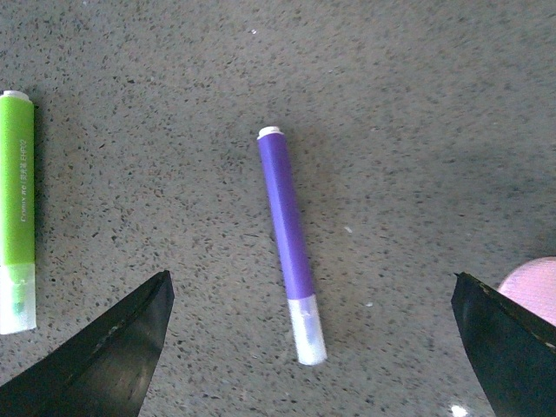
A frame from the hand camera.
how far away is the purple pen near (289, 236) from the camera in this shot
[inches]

About 7.3in

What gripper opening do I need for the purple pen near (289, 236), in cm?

About 1.5cm

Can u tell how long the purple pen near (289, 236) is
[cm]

About 13.1cm

